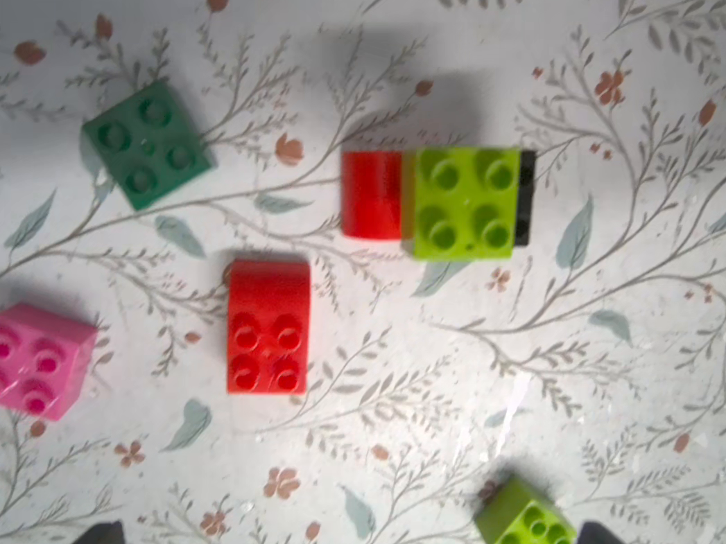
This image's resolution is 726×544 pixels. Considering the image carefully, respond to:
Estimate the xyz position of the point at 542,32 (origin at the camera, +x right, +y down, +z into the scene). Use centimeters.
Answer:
(7.1, -9.0, 19.1)

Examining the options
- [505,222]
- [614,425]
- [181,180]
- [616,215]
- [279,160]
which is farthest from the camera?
[614,425]

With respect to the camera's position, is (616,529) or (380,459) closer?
(380,459)

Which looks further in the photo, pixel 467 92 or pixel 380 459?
pixel 380 459

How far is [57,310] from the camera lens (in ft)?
0.594

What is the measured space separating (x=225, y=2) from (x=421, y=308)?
0.449 feet

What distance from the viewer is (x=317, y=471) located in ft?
0.701

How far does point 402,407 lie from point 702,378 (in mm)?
152

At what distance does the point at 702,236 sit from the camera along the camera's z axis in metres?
0.222

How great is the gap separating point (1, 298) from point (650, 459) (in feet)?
1.010

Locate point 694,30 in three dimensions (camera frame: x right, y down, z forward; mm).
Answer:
(138, -94, 202)

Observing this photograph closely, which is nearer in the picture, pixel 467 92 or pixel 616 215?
pixel 467 92

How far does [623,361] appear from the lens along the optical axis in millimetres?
228

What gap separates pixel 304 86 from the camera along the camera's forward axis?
0.592ft

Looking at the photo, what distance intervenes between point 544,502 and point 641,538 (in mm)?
74

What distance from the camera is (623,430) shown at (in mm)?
237

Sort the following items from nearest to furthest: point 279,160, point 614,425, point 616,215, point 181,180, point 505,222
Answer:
1. point 505,222
2. point 181,180
3. point 279,160
4. point 616,215
5. point 614,425

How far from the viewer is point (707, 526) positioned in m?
0.258

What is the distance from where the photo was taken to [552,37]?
0.192 meters

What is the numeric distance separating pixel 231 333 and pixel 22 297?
0.282ft

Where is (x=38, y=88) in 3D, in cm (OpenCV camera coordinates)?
(-11.9, -6.3, 16.5)

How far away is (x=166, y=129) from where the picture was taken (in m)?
0.158

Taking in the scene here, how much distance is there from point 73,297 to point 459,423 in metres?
0.176
